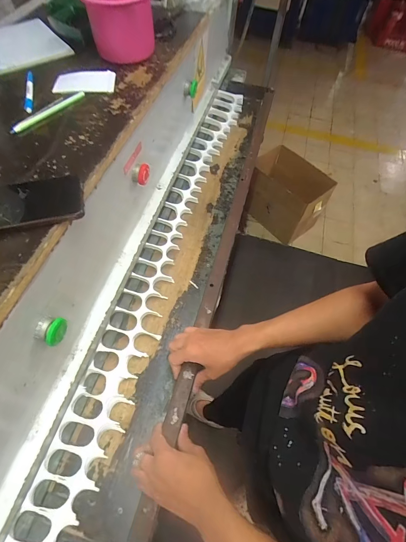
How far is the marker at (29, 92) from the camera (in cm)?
52.8
